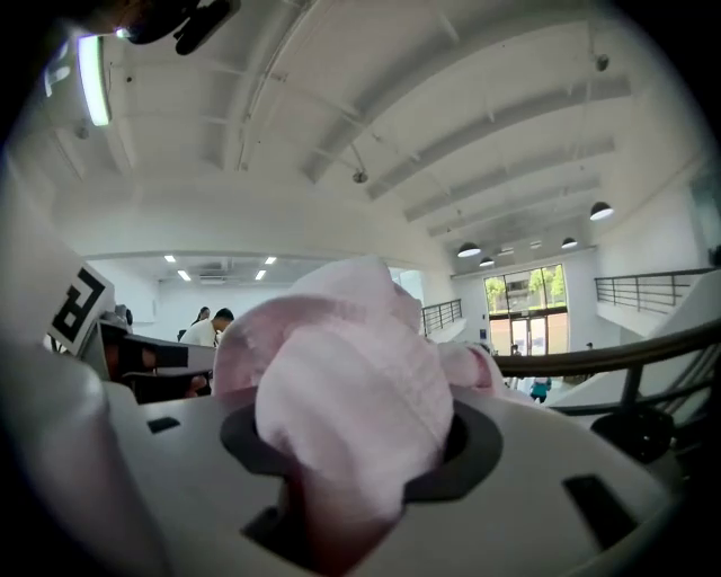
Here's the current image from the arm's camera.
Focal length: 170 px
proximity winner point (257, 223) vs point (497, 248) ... point (257, 223)
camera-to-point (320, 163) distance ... 2.34 m
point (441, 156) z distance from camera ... 2.31 m
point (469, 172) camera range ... 2.85 m
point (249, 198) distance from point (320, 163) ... 1.25 m
